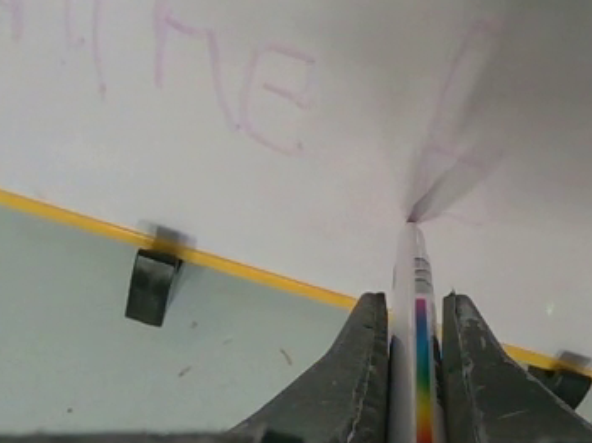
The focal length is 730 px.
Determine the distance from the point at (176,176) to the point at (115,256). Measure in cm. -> 6.0 centimeters.
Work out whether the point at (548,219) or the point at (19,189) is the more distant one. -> The point at (19,189).
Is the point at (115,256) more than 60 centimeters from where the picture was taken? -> No.
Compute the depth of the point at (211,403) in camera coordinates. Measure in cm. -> 27.8 centimeters.
